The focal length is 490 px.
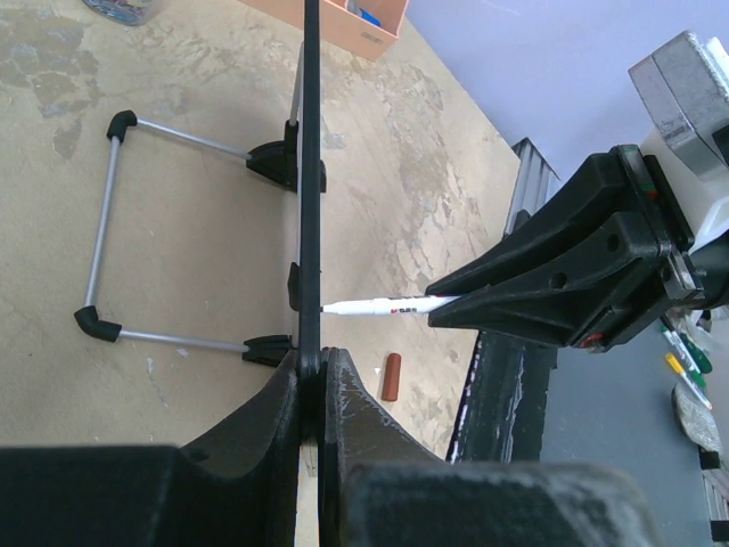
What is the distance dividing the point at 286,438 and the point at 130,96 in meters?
0.34

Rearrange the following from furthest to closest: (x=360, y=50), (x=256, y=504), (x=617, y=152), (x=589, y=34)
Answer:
(x=589, y=34), (x=360, y=50), (x=617, y=152), (x=256, y=504)

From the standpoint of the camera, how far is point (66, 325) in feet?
0.85

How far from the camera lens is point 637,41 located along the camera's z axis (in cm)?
68.7

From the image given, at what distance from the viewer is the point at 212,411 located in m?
0.30

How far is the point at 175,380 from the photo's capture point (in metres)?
0.29

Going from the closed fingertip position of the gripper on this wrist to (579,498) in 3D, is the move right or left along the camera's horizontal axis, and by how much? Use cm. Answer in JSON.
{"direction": "right", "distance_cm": 2.7}

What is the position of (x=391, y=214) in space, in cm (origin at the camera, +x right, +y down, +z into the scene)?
(2.7, -6.0, 50.2)

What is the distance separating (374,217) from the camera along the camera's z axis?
1.575 ft

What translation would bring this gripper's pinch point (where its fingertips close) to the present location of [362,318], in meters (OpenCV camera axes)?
(0.011, 0.012, 0.268)

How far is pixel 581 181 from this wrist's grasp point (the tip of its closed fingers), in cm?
16.0

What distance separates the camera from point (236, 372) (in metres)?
0.32

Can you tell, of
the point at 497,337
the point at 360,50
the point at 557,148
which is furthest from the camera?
the point at 557,148

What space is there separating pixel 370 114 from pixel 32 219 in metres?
0.37

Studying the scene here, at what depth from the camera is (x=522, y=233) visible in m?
0.26

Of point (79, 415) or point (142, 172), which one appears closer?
point (79, 415)

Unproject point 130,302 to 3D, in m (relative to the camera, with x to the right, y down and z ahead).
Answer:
(-0.141, 0.017, 0.289)

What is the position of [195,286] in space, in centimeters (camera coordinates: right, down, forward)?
(-11.3, 0.9, 32.1)

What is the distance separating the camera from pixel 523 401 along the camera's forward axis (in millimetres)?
517

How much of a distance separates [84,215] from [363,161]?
287 millimetres

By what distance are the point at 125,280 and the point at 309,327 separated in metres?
0.20

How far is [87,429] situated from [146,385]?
0.125 ft

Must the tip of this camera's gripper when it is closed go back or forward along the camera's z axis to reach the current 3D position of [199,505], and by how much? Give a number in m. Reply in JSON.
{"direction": "back", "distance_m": 0.107}

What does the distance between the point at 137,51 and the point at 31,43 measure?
73mm

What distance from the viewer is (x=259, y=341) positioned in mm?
333

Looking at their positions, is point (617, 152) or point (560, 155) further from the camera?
point (560, 155)

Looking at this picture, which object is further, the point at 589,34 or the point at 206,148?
the point at 589,34
